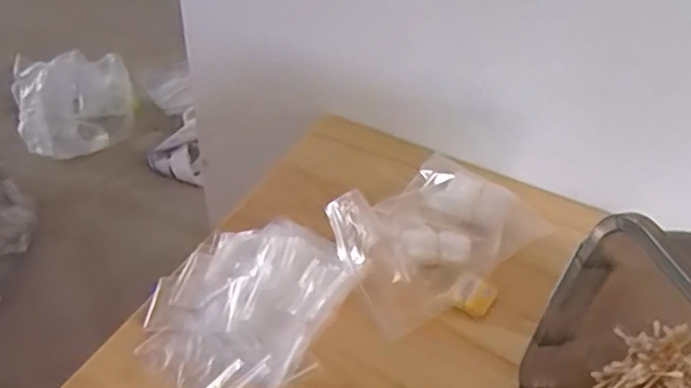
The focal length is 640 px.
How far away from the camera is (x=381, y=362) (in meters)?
0.646

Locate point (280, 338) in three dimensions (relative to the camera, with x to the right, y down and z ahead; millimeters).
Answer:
(-66, 145, 647)

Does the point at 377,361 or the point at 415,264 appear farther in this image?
the point at 415,264

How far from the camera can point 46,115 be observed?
164.7 centimetres

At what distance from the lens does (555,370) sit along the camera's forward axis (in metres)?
0.618

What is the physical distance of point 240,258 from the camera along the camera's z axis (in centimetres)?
72.4

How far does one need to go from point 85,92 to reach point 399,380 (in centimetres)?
143.5

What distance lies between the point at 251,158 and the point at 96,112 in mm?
729

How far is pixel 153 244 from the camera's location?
1.716m

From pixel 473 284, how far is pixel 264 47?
0.663 meters

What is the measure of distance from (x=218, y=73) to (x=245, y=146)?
0.544 feet

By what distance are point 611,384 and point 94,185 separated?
144.2 centimetres

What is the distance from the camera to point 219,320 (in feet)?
2.182

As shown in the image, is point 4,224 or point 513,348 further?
point 4,224

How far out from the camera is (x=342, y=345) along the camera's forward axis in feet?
2.167

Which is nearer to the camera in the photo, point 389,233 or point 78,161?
point 389,233

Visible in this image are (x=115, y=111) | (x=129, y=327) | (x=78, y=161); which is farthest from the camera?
(x=115, y=111)

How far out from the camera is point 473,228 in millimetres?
773

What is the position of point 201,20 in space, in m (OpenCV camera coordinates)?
(-0.257, -0.309, 1.149)

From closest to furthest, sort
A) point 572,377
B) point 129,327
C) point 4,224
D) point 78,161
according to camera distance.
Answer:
1. point 572,377
2. point 129,327
3. point 4,224
4. point 78,161

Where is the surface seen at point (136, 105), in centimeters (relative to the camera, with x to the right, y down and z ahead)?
(-60.2, -25.5, 185.3)

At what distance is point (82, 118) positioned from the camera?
71.65 inches
